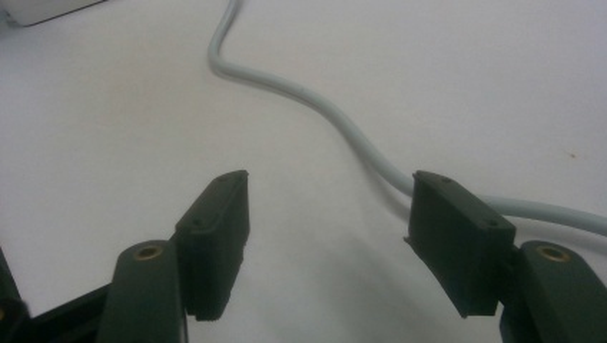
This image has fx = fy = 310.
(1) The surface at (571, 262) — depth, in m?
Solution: About 0.062 metres.
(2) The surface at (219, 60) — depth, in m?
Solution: About 0.226 metres.
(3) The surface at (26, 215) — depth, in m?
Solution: About 0.167 metres.
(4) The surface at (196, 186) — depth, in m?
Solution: About 0.168 metres.
